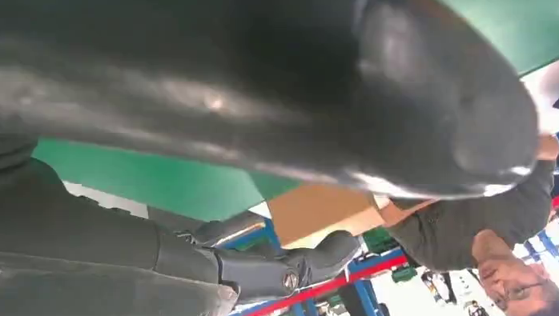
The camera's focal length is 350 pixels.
Prompt: How far does point (363, 198) lie from the point of view of this shot? Write numbers in words.
Response: Six hundred eighty-six millimetres

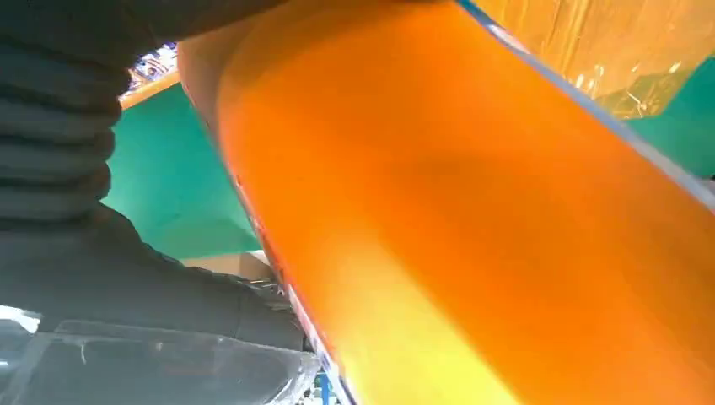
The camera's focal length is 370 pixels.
Prompt: How far does point (255, 270) lie from the point of view of this shot? Write numbers in words.
Response: Seven hundred ninety-five millimetres

